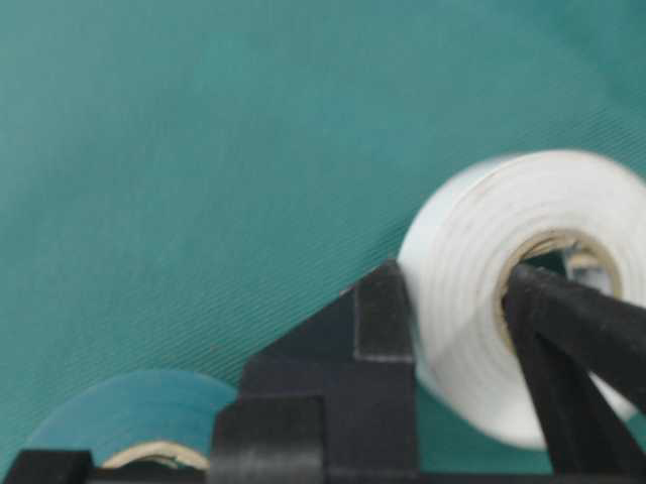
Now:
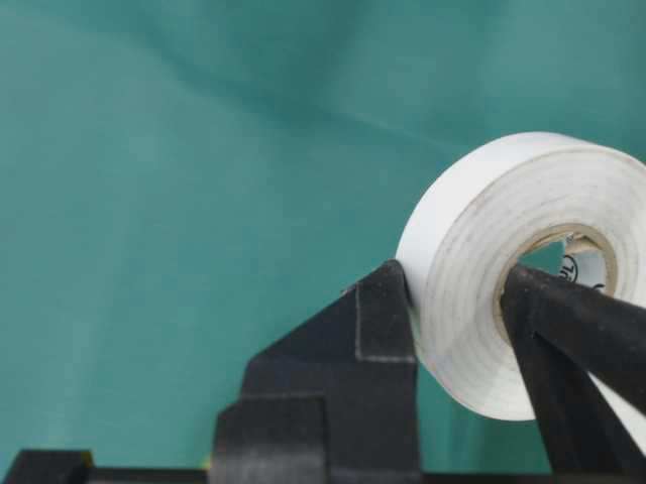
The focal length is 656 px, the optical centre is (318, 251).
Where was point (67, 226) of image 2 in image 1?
hidden
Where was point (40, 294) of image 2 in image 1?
hidden
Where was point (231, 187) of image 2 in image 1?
hidden
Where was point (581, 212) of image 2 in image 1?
moved
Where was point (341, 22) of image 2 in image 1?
out of view
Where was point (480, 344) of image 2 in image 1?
moved
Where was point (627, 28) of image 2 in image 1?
out of view
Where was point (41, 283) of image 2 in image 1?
hidden
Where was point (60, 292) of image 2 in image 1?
hidden
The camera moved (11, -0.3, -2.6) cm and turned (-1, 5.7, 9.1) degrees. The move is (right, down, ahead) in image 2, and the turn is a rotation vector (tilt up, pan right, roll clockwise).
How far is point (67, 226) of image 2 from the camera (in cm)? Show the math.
In image 1: hidden, so can't triangulate
Estimated depth ≈ 22.6 cm
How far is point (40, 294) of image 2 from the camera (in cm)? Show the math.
In image 1: hidden, so can't triangulate
Estimated depth ≈ 21.9 cm
